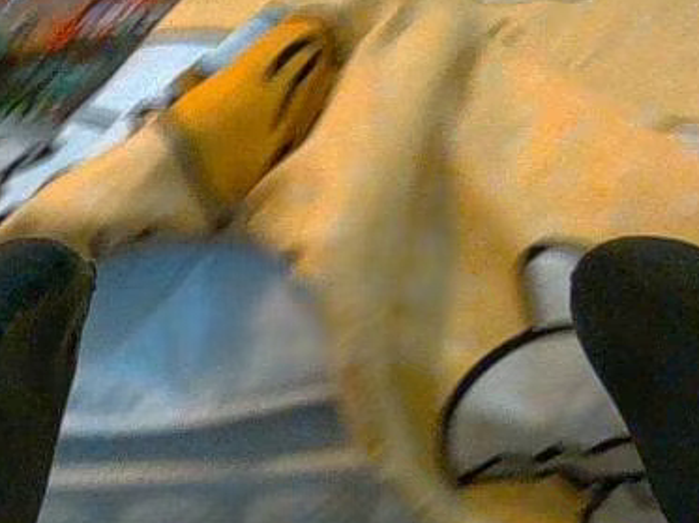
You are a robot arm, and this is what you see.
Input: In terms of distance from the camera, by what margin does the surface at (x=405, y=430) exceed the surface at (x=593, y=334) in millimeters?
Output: About 210 mm.
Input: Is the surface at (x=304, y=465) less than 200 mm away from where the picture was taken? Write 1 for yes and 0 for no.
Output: 0
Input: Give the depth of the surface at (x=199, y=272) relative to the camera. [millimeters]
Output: About 359 mm.
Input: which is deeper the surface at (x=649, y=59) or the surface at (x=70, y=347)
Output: The surface at (x=649, y=59).
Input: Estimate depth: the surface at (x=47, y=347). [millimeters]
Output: About 83 mm.
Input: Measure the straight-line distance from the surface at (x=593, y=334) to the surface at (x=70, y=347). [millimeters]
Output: About 68 mm.
